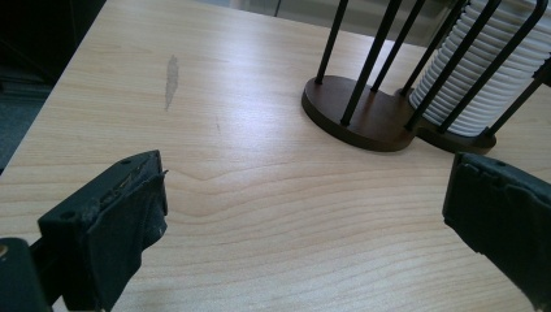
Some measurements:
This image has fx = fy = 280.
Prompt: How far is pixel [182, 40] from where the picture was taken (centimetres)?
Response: approximately 29.8 centimetres

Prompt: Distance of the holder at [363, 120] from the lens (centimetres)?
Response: approximately 23.9 centimetres

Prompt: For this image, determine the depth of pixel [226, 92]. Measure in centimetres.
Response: approximately 23.9 centimetres

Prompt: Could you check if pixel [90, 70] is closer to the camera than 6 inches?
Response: nope

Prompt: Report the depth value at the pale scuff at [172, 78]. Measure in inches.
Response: approximately 9.3 inches

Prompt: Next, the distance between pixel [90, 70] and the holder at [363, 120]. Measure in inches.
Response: approximately 8.7 inches

